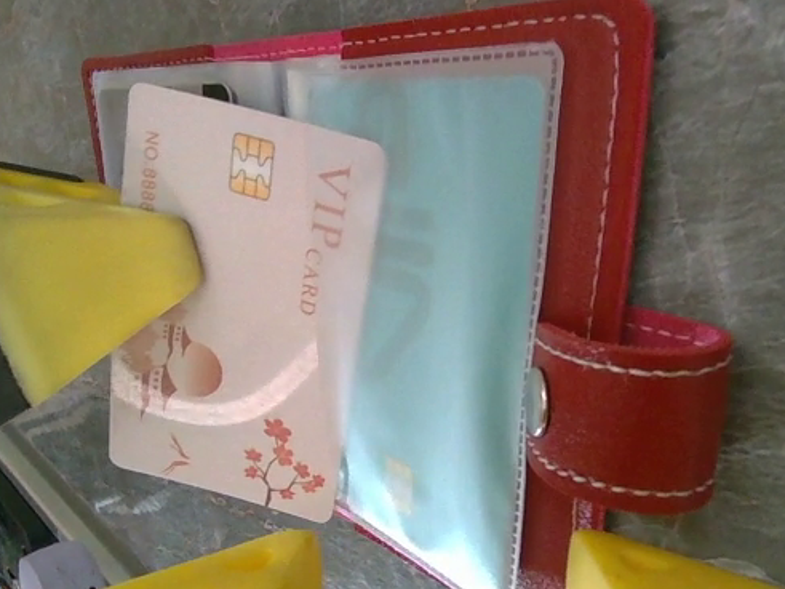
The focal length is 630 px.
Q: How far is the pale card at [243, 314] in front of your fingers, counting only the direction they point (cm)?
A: about 4.9 cm
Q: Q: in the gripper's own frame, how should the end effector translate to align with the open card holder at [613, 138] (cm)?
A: right 2.2 cm and up 5.9 cm
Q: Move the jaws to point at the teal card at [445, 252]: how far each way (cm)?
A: left 0.0 cm and up 3.8 cm
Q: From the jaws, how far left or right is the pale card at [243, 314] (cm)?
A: left 4.2 cm
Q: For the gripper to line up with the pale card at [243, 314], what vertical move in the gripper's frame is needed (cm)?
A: up 1.8 cm
